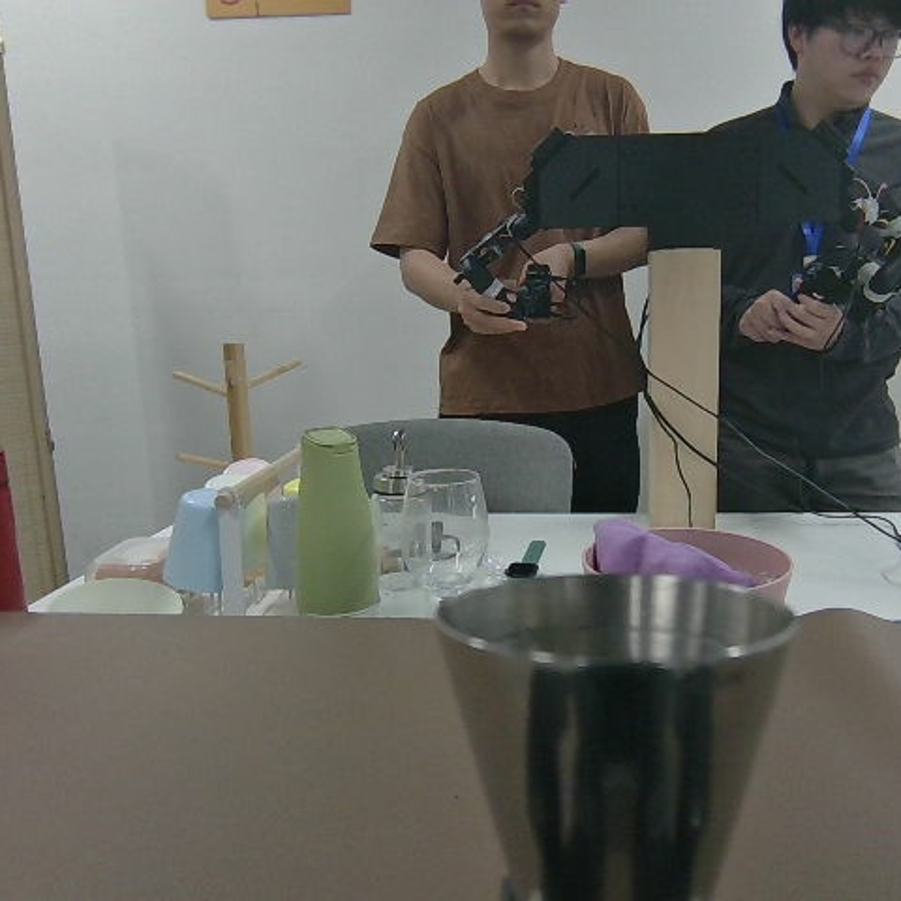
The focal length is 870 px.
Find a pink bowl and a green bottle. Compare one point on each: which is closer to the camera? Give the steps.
Pink bowl: pixel (744, 552), depth: about 88.3 cm
Green bottle: pixel (335, 539), depth: about 71.7 cm
Depths: 71.7 < 88.3
Answer: green bottle
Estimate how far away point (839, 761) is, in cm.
46.7
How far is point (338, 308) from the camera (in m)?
2.524
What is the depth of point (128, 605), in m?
0.847
